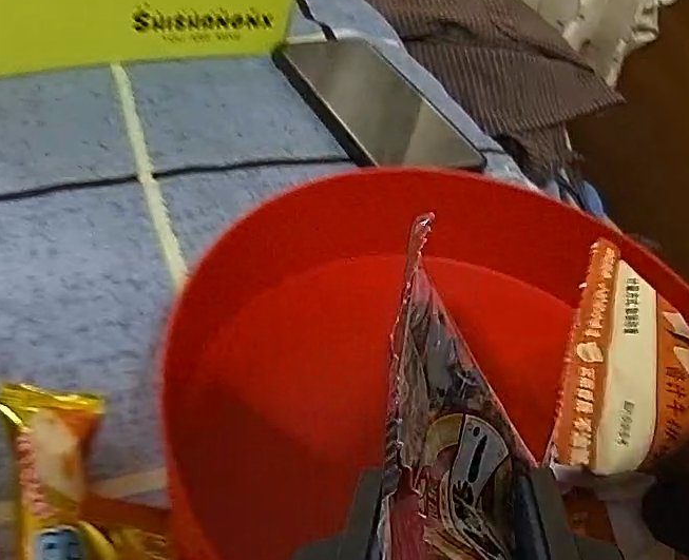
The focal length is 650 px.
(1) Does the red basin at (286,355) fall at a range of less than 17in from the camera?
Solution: Yes
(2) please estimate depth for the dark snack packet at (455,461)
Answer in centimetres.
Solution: 11cm
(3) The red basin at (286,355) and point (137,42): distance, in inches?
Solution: 10in
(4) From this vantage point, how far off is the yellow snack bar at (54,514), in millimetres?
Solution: 160mm
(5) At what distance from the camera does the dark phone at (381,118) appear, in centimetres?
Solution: 37cm
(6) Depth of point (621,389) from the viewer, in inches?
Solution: 6in
